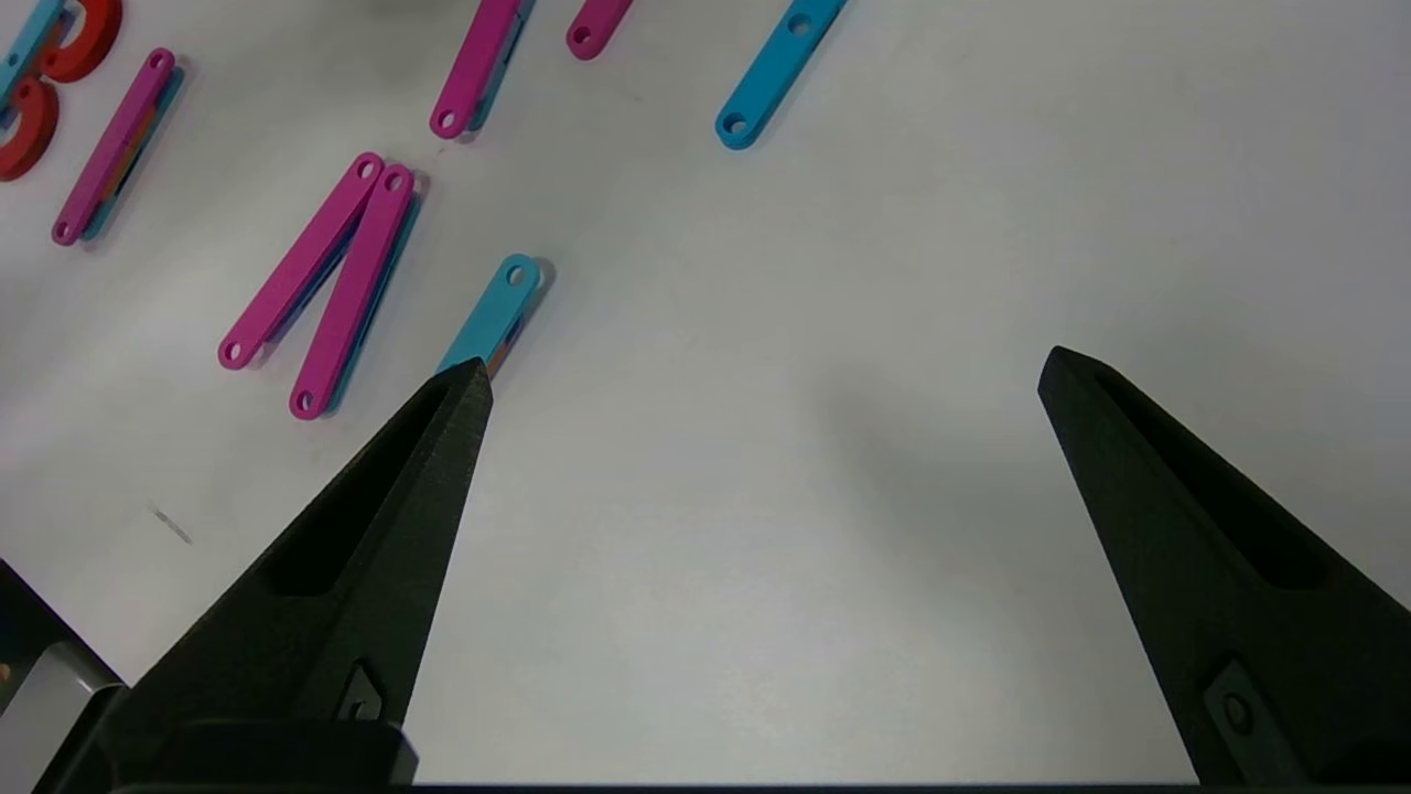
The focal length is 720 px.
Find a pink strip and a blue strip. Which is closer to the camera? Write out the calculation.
Pink strip: at (139, 103), depth: about 41.3 cm
Blue strip: at (790, 45), depth: about 30.0 cm
Compare the depths: 30.0 < 41.3
Answer: blue strip
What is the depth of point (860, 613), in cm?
25.3
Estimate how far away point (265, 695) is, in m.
0.067
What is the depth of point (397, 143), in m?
0.364
